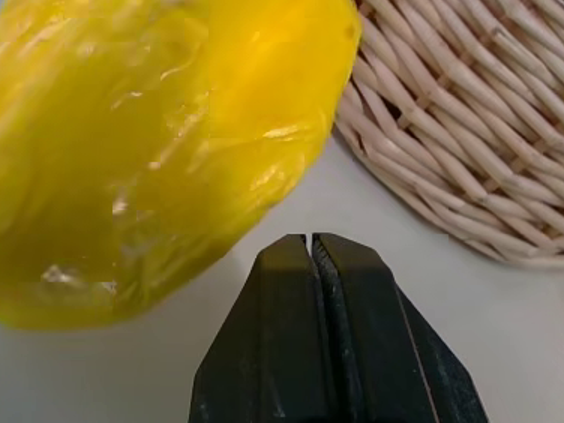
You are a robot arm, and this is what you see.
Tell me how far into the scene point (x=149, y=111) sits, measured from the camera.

3.4 inches

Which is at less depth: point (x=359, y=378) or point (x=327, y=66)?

Point (x=359, y=378)

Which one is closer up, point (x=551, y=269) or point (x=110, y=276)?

Point (x=110, y=276)

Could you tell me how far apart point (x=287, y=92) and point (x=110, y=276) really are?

1.6 inches

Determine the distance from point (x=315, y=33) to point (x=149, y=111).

1.4 inches

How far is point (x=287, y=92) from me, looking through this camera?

3.9 inches

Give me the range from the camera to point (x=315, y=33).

4.1 inches

